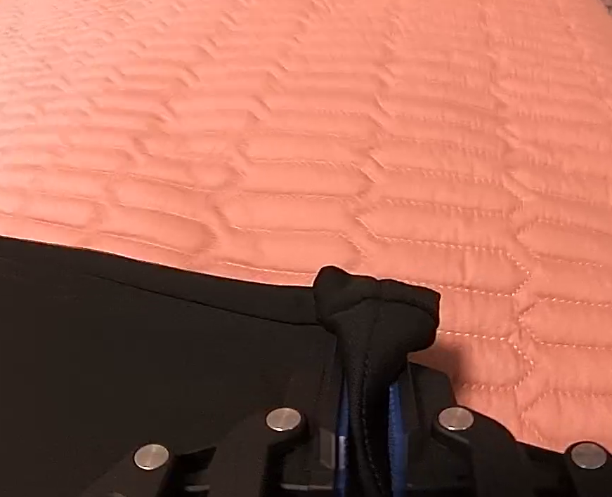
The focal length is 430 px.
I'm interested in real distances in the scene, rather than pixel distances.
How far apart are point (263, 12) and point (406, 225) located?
0.817 feet

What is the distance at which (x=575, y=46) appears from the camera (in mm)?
252

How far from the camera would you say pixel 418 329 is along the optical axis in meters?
0.112

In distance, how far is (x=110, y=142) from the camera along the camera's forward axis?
258mm

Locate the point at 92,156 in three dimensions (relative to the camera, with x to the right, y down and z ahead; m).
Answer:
(-0.140, -0.056, 0.252)

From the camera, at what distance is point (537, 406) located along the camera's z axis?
12.8cm

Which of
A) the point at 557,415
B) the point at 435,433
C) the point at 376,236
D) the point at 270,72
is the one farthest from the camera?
the point at 270,72

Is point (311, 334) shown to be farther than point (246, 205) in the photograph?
No

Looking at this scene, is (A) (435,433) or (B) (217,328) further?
(B) (217,328)

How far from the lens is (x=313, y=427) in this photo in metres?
0.083

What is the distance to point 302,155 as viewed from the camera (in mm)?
216

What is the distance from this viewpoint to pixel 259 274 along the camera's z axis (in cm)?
16.8

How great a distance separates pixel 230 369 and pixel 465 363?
78mm

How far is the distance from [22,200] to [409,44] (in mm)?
281

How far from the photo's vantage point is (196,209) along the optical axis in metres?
0.201

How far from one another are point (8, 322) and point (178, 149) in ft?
0.440

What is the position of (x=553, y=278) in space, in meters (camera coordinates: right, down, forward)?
(0.097, 0.013, 0.152)

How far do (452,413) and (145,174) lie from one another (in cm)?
20.6

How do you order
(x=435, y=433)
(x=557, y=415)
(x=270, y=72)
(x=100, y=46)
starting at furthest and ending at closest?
(x=100, y=46) > (x=270, y=72) > (x=557, y=415) > (x=435, y=433)

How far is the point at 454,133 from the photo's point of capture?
21.0cm

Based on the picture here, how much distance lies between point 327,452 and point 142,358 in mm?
94

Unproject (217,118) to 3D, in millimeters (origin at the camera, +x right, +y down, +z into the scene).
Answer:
(-55, -77, 250)

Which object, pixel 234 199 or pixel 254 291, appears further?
pixel 234 199
